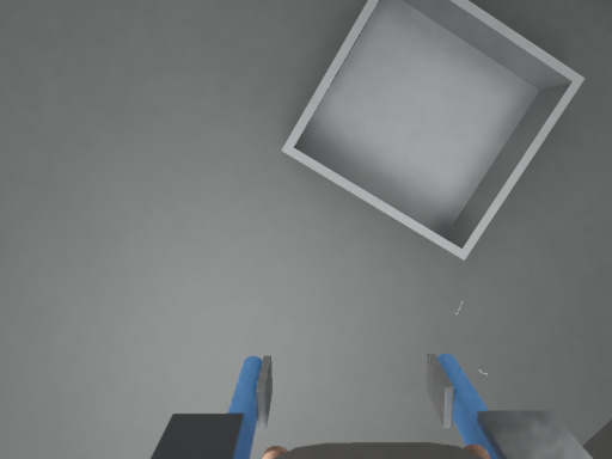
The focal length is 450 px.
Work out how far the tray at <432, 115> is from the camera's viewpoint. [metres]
0.297 m
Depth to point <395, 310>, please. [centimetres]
32.2 cm
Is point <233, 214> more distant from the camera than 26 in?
no
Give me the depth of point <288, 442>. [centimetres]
33.8 cm
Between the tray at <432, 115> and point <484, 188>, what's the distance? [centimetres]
5.9 cm
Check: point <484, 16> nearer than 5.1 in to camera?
no
